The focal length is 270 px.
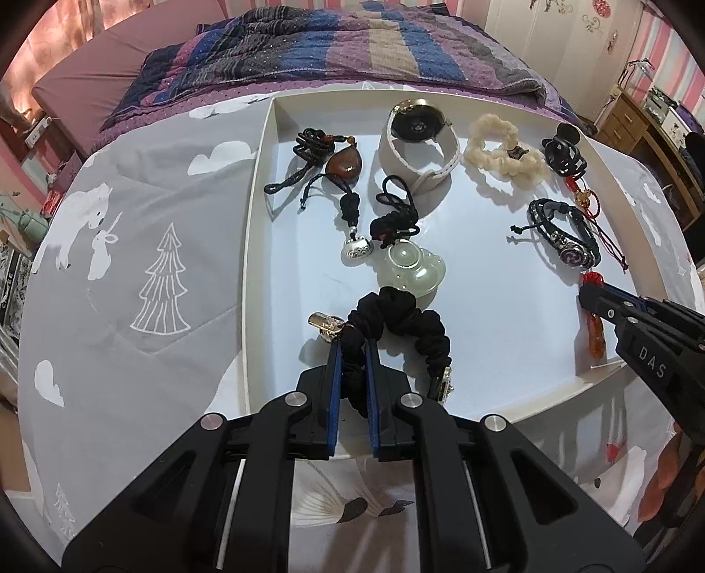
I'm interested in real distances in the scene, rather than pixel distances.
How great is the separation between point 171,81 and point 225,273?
1347 mm

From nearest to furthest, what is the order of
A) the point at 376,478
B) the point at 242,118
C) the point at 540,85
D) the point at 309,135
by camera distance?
the point at 376,478, the point at 309,135, the point at 242,118, the point at 540,85

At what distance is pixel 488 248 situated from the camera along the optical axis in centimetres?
16.0

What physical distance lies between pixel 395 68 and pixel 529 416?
992 millimetres

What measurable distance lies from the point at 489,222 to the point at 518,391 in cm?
11.2

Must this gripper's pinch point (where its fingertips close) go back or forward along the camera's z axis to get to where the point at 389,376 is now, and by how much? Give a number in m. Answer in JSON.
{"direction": "back", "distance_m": 0.042}

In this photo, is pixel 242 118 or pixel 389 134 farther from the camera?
pixel 242 118

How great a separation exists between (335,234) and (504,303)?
111 millimetres

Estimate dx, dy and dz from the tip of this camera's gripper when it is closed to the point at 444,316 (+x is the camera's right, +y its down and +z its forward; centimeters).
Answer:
(5.1, -1.6, 1.2)

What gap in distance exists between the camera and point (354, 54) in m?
0.729

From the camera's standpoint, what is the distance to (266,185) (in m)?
0.156

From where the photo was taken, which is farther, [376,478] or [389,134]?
[389,134]

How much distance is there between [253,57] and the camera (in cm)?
76.1

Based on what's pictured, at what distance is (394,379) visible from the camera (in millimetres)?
87

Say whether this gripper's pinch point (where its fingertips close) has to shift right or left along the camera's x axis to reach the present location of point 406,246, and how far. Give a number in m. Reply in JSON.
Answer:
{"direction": "right", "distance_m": 0.030}

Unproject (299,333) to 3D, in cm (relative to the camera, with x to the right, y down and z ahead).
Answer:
(-2.8, 2.7, 13.8)

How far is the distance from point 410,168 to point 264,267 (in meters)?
0.102

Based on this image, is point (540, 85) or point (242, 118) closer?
point (242, 118)

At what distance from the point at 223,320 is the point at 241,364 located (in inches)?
1.08

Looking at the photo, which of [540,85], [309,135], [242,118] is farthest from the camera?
[540,85]

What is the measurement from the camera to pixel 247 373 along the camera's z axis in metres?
0.097

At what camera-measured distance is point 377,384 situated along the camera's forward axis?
0.274 ft

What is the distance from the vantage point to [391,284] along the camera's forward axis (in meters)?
0.143

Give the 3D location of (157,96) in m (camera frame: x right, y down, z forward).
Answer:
(-0.843, -0.794, 0.736)

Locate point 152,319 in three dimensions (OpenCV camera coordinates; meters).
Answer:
(-0.127, 0.025, 0.138)

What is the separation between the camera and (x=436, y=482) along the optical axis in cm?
4.4

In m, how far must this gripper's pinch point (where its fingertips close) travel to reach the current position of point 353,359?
0.020
